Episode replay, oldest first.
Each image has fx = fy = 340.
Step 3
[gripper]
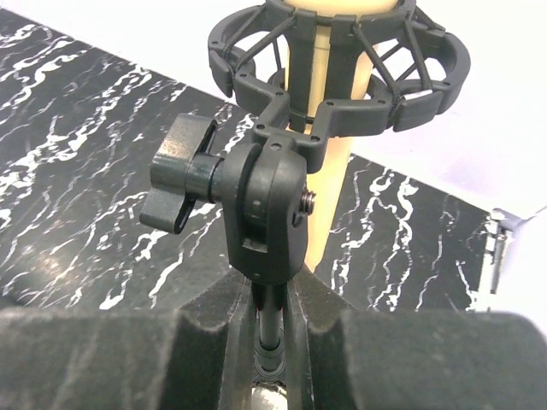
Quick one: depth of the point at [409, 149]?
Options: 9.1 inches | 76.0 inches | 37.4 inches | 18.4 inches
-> 18.4 inches
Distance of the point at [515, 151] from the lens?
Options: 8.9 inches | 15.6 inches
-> 15.6 inches
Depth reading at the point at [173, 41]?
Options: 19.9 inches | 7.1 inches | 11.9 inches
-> 19.9 inches
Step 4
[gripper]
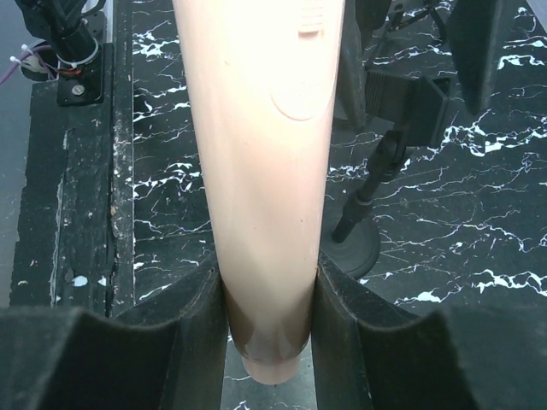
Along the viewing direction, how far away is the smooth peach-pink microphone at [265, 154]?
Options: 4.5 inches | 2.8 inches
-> 2.8 inches
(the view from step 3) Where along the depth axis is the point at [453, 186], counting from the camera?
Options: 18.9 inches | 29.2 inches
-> 18.9 inches
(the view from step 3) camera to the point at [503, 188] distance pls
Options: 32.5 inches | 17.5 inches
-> 17.5 inches
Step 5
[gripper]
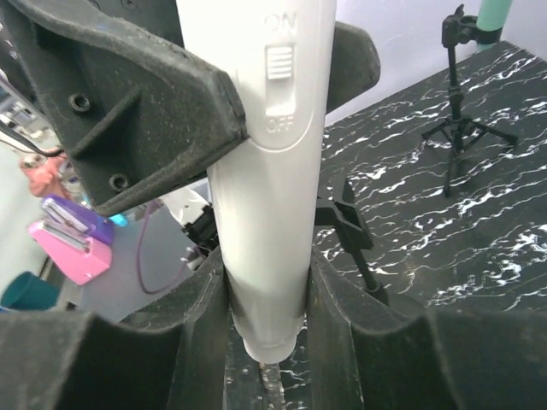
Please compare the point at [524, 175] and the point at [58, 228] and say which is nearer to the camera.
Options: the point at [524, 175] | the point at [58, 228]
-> the point at [524, 175]
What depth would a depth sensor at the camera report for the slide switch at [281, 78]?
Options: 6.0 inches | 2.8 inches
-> 2.8 inches
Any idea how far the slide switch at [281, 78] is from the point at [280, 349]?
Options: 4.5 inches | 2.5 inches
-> 4.5 inches
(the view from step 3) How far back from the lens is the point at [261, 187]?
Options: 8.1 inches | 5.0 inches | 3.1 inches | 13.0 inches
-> 3.1 inches
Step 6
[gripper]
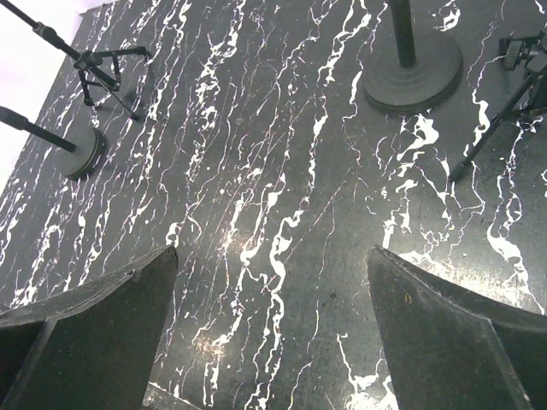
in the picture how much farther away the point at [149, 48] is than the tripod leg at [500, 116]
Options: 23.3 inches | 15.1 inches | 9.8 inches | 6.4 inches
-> 15.1 inches
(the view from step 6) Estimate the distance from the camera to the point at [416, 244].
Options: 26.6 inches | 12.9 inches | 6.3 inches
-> 12.9 inches
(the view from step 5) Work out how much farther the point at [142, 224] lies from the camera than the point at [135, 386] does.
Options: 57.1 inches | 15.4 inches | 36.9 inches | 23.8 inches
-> 36.9 inches
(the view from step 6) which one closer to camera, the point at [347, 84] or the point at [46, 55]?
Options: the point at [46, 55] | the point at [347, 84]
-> the point at [347, 84]
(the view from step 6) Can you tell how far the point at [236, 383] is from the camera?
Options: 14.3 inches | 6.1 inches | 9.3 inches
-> 14.3 inches
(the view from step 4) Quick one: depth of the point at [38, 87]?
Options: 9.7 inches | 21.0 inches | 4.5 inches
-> 21.0 inches
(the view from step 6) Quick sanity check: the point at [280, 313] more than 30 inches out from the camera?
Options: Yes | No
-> No
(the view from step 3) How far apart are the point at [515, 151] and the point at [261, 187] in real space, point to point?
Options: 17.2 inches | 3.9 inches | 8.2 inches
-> 17.2 inches
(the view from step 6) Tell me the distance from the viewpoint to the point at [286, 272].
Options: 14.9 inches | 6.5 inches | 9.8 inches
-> 14.9 inches
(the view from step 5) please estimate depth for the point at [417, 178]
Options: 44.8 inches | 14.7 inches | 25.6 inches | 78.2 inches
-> 25.6 inches
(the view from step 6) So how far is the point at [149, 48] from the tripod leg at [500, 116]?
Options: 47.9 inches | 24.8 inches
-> 24.8 inches
